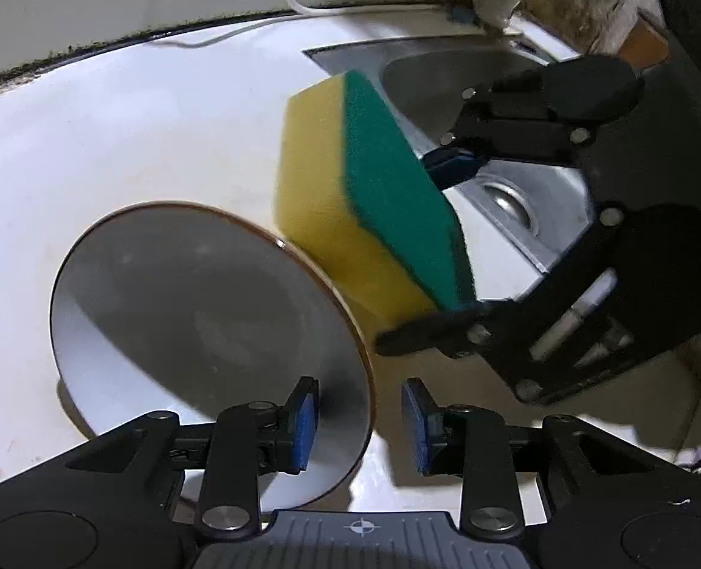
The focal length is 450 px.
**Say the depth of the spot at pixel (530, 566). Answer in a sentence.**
The distance between the lens and the spot at pixel (530, 566) is 0.050m.

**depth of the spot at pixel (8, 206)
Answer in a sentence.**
The estimated depth of the spot at pixel (8, 206) from the camera is 0.213m.

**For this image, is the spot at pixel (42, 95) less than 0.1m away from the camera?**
No.

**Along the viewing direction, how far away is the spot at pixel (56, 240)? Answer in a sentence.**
From where the picture was taken, the spot at pixel (56, 240) is about 0.212m away.

